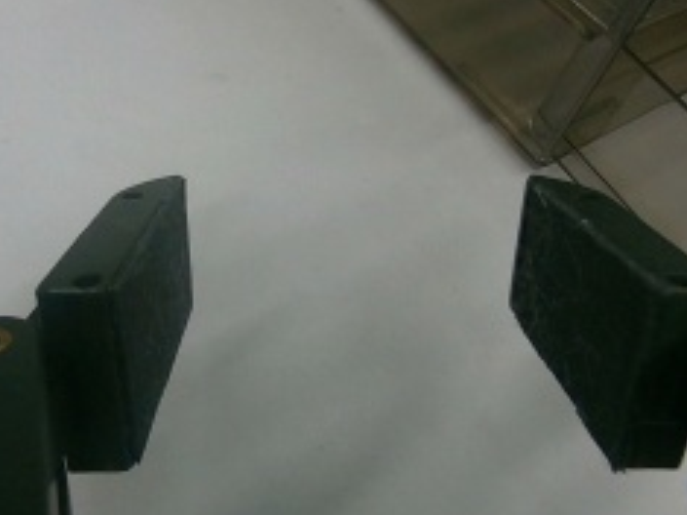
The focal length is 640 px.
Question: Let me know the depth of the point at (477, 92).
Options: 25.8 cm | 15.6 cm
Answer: 15.6 cm

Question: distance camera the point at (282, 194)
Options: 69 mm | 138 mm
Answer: 138 mm

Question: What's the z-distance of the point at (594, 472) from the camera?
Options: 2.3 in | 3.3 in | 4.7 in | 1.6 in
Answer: 4.7 in

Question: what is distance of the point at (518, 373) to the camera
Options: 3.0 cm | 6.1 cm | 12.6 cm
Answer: 12.6 cm

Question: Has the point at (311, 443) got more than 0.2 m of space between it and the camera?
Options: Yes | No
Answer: No

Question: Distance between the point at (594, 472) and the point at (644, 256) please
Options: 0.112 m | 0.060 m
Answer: 0.060 m

